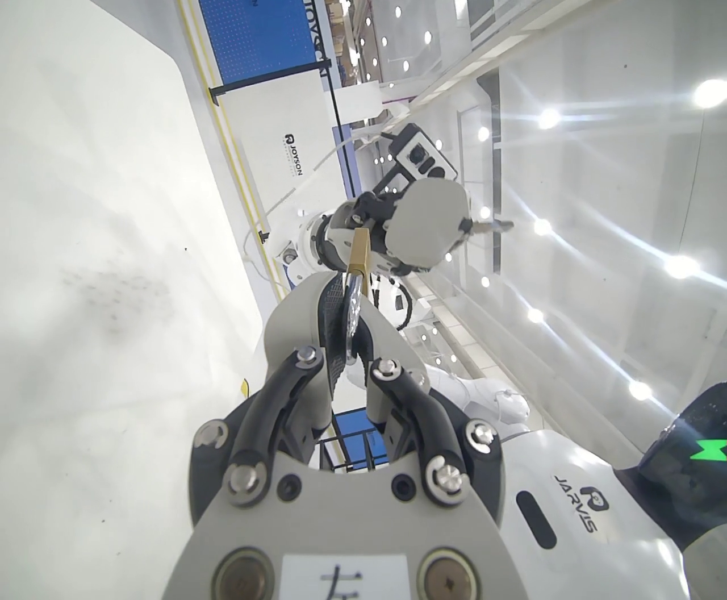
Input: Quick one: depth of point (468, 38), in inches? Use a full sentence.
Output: The range from the camera to point (468, 38) is 192.2 inches.
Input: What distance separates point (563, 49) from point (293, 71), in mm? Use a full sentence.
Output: The distance of point (563, 49) from point (293, 71) is about 4012 millimetres.
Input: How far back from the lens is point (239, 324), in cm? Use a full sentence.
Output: The distance from the camera to point (239, 324) is 56.1 centimetres.
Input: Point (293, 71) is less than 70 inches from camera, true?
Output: No
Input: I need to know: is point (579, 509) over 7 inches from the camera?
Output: Yes
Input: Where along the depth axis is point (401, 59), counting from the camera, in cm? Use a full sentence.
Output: Point (401, 59) appears at a camera distance of 664.5 centimetres.
